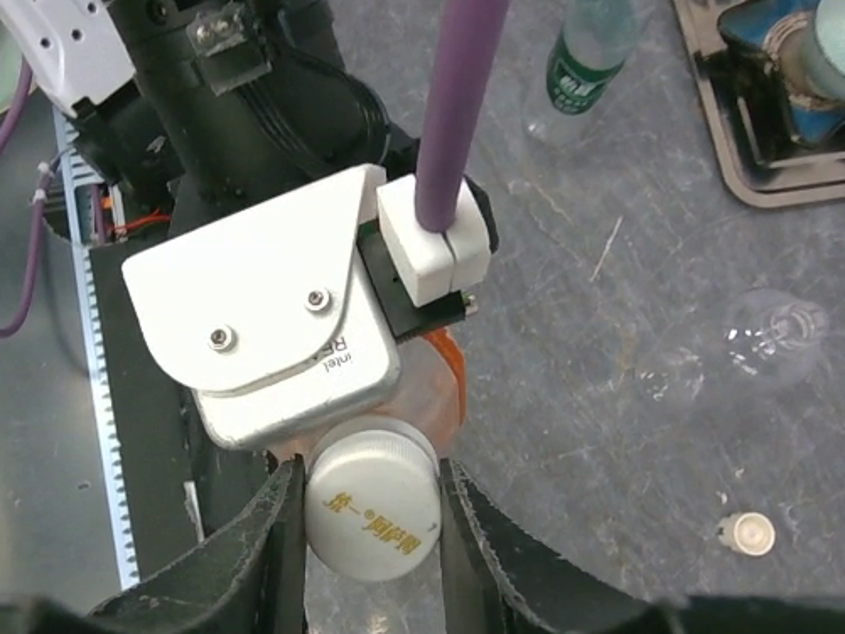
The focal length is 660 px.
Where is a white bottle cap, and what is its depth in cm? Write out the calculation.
Pixel: (373, 503)
Edge pixels: (373, 417), (373, 582)
Size in the image = 582 - 417 = 165 px
True size ≈ 3.5 cm
Depth = focal length * true size / size in the image = 660 * 3.5 / 165 = 14.0 cm
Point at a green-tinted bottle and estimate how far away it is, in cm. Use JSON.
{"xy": [584, 61], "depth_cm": 46.5}
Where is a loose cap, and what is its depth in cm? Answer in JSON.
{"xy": [756, 533], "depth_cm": 50.9}
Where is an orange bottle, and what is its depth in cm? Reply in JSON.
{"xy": [441, 381], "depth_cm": 17.6}
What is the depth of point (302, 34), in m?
0.174
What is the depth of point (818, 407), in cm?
55.5
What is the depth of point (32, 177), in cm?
56.0
